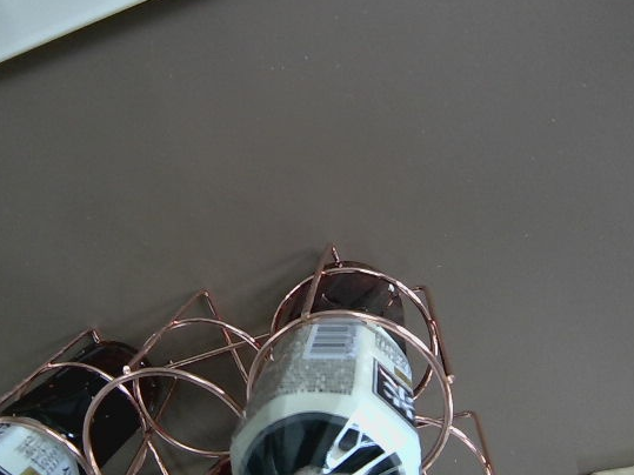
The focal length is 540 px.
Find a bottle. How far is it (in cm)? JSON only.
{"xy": [326, 439], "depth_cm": 16.4}
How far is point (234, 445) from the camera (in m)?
0.18
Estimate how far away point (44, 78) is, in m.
0.33
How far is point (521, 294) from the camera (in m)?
0.33
